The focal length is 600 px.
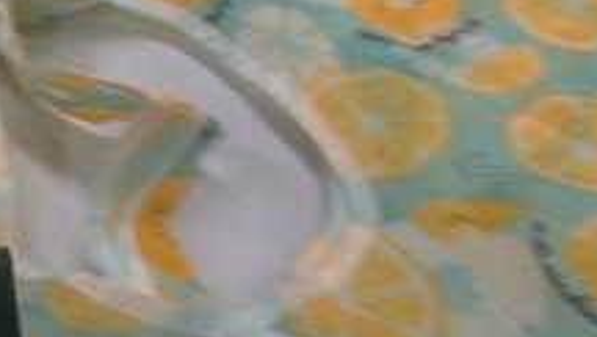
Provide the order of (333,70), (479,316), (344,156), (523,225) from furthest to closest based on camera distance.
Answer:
1. (333,70)
2. (344,156)
3. (523,225)
4. (479,316)

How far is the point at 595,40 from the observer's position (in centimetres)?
23.6

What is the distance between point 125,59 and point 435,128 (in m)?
0.125

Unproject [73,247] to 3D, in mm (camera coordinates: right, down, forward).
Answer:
(-72, 25, 186)

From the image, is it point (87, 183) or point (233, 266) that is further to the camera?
point (87, 183)

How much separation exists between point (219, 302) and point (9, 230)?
67 millimetres

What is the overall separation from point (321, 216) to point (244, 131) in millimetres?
47

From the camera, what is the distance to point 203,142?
19.0 centimetres

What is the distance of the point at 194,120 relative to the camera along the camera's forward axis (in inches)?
7.13

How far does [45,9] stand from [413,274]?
0.621 ft

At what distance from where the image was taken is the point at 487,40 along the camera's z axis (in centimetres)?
23.8

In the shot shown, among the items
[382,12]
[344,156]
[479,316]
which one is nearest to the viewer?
[479,316]

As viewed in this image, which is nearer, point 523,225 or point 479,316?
point 479,316

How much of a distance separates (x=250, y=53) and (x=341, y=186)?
0.066m

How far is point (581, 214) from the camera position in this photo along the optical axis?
17.1 centimetres

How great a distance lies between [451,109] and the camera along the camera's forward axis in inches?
8.27

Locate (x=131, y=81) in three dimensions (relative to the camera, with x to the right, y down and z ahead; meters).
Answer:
(-0.065, -0.034, 0.235)

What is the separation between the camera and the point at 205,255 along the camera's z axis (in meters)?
0.184

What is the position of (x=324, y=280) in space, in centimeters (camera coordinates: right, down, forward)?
(0.6, 2.7, 14.5)

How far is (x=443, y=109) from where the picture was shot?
0.210 metres

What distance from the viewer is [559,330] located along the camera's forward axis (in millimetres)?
143

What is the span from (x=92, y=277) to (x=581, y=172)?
5.84 inches

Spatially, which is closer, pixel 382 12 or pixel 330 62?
pixel 330 62
